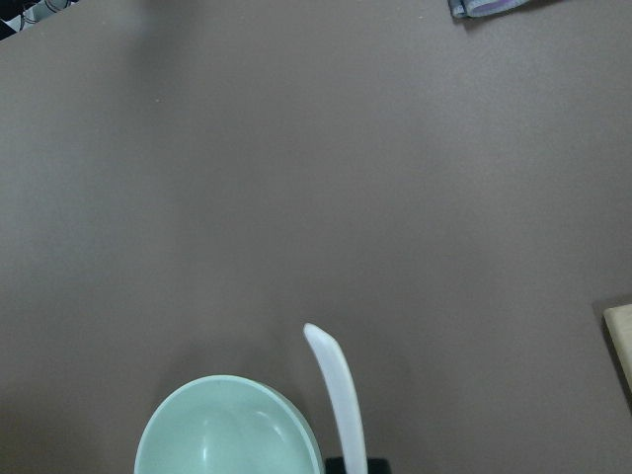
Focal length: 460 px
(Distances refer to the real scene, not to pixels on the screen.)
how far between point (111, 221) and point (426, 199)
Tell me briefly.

Straight line: 28.7 cm.

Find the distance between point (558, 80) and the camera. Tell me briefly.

Roughly 33.3 cm.

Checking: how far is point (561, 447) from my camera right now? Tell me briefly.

Maybe 29.2 cm.

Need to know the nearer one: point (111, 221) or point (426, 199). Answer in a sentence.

Point (426, 199) is nearer.

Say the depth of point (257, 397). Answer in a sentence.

I'd say 32.5 cm.

